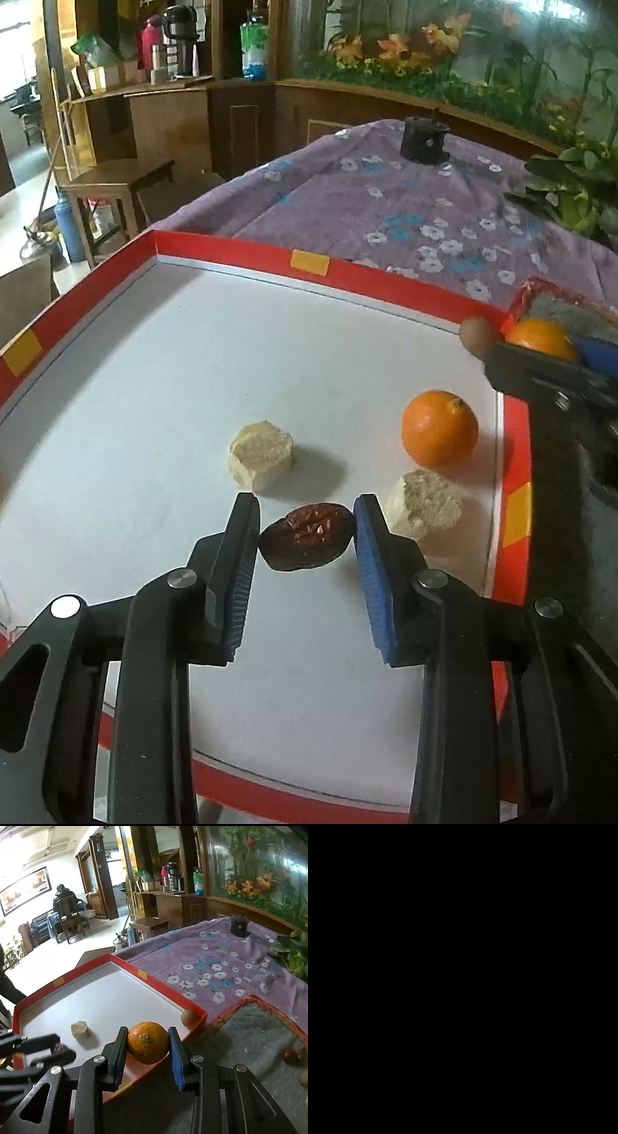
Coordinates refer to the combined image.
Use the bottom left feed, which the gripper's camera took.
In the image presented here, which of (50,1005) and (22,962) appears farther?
(22,962)

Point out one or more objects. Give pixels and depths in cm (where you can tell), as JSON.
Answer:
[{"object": "purple floral cloth", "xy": [215, 954], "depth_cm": 33.9}, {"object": "plant", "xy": [296, 958]}]

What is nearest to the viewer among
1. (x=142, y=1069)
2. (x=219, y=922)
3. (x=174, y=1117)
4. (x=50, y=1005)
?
(x=174, y=1117)

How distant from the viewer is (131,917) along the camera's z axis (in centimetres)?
222.6

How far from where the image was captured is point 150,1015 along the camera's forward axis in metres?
0.209

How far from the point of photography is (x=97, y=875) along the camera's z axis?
9.054ft

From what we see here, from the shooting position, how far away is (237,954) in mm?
332

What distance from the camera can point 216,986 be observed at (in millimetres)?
251

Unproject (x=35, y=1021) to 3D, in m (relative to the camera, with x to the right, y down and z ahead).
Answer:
(-0.226, 0.074, 0.201)

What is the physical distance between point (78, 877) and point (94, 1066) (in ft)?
17.068

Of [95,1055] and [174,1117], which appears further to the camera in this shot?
[95,1055]

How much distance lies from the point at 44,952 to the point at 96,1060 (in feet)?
11.829

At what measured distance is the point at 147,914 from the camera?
80.67 inches

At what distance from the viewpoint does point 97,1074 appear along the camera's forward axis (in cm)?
6.2

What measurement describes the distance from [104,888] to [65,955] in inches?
80.67

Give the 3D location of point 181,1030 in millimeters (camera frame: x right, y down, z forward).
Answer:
(38, 67, 186)

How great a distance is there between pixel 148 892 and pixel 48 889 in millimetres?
3814

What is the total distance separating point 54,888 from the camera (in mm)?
3064
